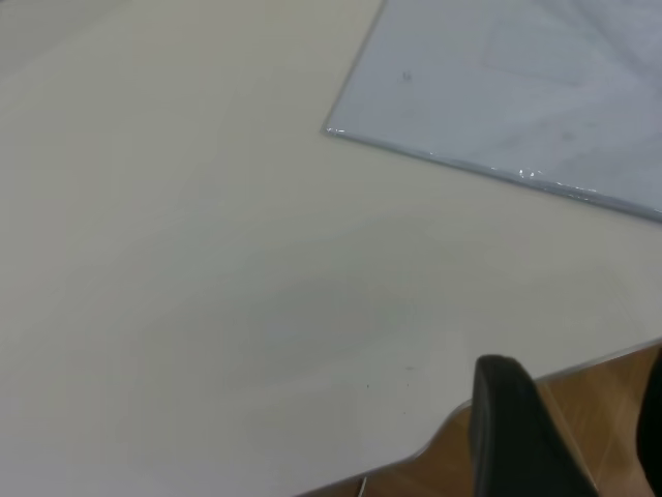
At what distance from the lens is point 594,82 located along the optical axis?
577mm

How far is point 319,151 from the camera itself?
57.5 cm

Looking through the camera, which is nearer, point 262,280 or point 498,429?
point 498,429

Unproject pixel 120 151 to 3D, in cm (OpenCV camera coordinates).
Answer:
(-20.2, -9.7, 59.1)

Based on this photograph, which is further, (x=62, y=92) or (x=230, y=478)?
(x=62, y=92)

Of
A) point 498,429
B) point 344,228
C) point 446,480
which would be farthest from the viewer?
point 446,480

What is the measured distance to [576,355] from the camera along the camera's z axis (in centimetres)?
47.6

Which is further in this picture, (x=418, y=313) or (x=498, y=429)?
(x=418, y=313)

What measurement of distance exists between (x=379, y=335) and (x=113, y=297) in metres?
0.221

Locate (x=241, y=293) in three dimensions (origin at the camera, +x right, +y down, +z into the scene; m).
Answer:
(-0.079, 0.031, 0.518)

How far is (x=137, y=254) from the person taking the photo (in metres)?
0.542

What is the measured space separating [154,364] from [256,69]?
30.2cm

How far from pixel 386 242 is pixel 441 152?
0.101 metres

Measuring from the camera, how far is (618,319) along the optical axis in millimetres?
485

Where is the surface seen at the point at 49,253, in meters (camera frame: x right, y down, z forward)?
(-0.248, -0.003, 0.549)

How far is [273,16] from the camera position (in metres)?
0.653

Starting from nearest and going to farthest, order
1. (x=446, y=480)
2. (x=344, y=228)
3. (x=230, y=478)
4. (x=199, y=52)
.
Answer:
1. (x=230, y=478)
2. (x=344, y=228)
3. (x=199, y=52)
4. (x=446, y=480)

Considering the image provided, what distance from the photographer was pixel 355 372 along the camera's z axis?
483 mm

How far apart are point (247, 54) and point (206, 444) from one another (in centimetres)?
37.7

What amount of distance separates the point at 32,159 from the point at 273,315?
28.2 cm

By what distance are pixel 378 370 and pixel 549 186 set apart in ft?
0.705

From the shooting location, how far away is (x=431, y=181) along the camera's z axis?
1.808ft

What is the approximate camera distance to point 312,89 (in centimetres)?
60.7
